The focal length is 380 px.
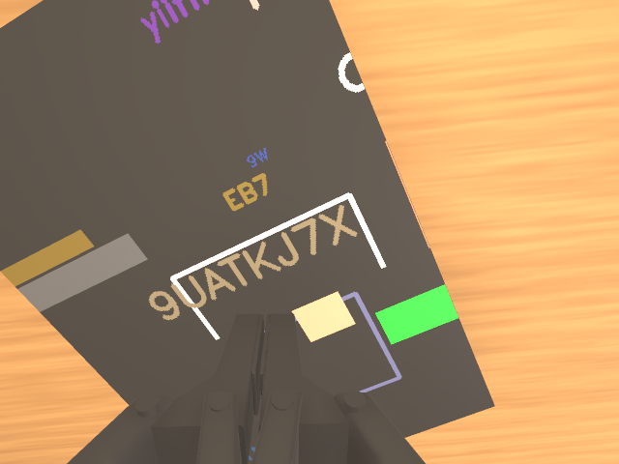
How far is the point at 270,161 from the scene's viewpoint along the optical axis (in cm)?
11.9

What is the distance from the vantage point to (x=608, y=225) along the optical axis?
15.5cm

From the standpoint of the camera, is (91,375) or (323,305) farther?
(91,375)

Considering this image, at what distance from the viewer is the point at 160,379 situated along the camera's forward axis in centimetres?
15.4

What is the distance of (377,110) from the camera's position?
0.135 meters

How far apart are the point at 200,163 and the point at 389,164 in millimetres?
59

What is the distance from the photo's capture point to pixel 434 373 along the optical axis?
157 mm

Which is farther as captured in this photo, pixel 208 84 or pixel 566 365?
pixel 566 365

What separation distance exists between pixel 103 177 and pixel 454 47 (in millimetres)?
121

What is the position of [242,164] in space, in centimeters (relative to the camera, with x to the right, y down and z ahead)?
(-2.1, -2.1, 12.0)

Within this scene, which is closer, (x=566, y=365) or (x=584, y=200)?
(x=584, y=200)

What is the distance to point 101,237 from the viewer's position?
0.128m

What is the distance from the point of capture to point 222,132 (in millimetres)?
116

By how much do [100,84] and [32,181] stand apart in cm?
3.9

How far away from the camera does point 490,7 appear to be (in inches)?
4.83

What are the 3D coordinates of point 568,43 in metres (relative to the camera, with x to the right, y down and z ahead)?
(0.086, -0.063, 0.128)

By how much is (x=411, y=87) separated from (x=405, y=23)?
20 mm

